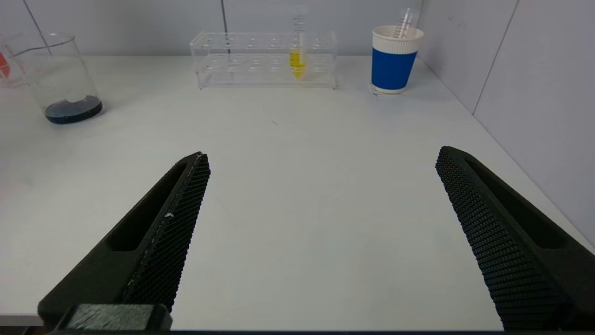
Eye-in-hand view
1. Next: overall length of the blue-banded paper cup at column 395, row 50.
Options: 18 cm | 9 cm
9 cm
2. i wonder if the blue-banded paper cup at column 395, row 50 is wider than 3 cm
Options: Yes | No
Yes
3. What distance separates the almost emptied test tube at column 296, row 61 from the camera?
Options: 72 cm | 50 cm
50 cm
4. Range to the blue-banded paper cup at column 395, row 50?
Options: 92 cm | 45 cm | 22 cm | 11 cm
45 cm
